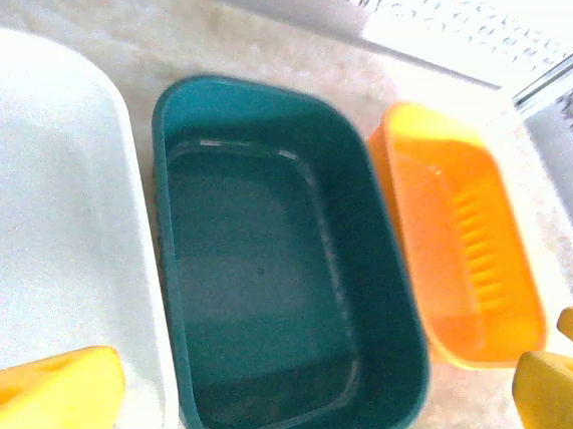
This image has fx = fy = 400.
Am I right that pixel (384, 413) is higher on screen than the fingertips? no
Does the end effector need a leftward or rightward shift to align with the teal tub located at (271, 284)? left
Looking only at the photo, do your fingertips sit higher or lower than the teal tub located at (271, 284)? lower
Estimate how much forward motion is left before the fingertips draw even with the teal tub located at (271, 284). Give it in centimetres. 17.8
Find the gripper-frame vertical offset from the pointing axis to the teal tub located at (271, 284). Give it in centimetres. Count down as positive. 9.7
